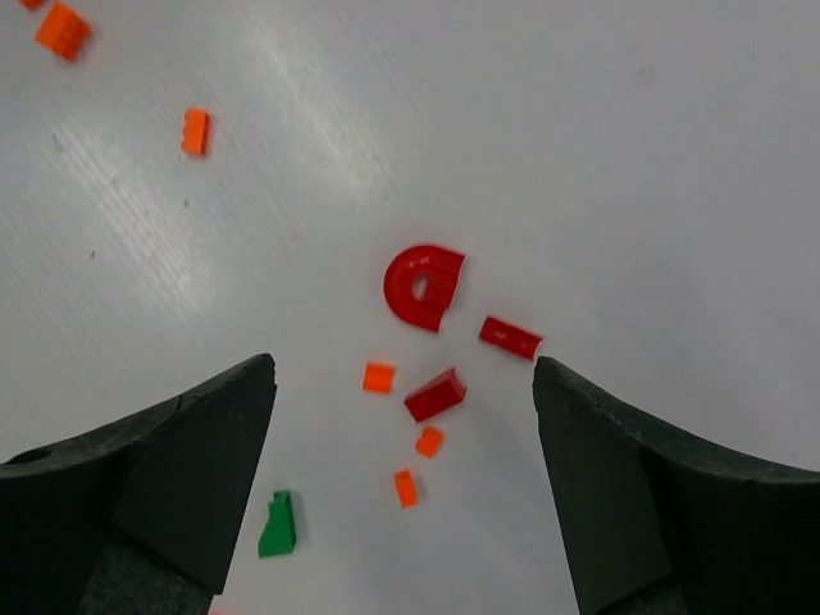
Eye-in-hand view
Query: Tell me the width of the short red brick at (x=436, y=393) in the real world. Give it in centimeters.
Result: The short red brick at (x=436, y=393): about 1.8 cm.
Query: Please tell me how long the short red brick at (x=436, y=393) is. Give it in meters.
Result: 0.034 m.
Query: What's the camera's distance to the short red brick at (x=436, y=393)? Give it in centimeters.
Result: Depth: 28.9 cm.
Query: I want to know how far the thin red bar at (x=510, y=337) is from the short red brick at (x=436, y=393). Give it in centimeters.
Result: 5.4 cm or so.
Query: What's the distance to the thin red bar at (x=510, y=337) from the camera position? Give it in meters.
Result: Close to 0.293 m.
